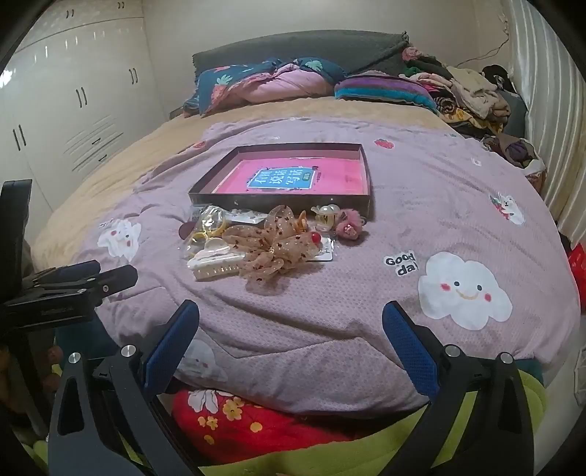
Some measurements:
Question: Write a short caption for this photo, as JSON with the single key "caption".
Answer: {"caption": "Hair accessories piled beside a pink-lined tray on a bed, seen from above a robot gripper"}

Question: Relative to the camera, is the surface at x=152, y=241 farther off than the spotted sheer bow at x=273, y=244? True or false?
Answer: True.

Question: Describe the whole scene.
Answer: A bed with a pale purple, cloud-patterned cover holds a dark tray with a pink inside and a blue label, with a small pile of hair accessories in front of it. Pillows and folded bedding lie at the far end, beside a heap of clothes, with white wardrobes on the left and a patterned curtain on the right. Black gripper fingers with blue pads reach in from the bottom of the view.

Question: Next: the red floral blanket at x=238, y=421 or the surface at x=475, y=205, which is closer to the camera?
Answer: The red floral blanket at x=238, y=421.

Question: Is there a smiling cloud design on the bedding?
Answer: Yes, a white smiling cloud.

